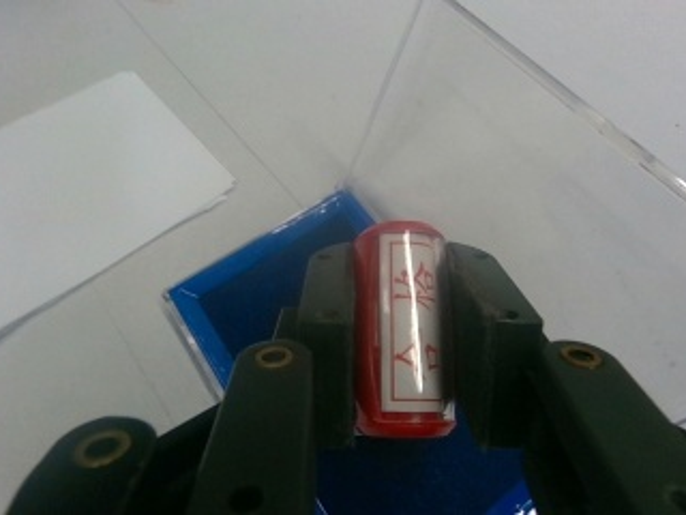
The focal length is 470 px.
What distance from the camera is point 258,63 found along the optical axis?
0.842 feet

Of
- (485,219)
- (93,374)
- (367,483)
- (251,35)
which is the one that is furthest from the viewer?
(251,35)

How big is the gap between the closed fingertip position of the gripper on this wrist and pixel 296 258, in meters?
0.077

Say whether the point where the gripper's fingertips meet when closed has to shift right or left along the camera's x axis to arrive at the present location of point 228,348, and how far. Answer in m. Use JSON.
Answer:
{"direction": "left", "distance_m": 0.053}

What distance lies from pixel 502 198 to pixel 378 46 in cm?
11.8

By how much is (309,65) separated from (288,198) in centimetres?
8.9

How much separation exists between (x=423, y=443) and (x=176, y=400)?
3.58 inches

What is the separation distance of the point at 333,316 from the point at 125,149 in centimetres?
19.4

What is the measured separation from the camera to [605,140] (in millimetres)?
229

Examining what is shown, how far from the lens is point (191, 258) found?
0.201m

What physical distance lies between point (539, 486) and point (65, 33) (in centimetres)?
32.3

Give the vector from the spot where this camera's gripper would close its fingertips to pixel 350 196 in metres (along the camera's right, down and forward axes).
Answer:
(-0.009, -0.034, 0.082)

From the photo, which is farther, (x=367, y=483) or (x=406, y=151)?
(x=406, y=151)

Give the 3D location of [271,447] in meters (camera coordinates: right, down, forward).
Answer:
(-0.008, 0.022, 0.054)

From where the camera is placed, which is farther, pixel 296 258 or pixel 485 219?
pixel 485 219

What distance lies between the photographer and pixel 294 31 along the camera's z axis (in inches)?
10.60

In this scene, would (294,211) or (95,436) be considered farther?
(294,211)

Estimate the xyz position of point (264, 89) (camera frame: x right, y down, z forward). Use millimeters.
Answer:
(-41, -89, 247)

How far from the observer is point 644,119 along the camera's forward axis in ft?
0.774

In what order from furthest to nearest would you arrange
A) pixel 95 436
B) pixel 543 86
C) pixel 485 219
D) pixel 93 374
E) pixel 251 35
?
pixel 251 35
pixel 543 86
pixel 485 219
pixel 93 374
pixel 95 436

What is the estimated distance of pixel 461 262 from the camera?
9.3 cm

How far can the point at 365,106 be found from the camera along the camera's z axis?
0.241 metres

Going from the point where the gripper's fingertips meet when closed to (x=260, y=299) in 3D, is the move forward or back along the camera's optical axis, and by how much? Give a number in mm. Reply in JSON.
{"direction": "forward", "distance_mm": 63}

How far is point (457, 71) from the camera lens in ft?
0.829

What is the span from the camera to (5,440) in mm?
168

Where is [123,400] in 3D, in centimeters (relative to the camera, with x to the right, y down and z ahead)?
(-8.1, 5.3, 17.4)

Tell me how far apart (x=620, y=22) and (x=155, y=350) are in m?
0.311
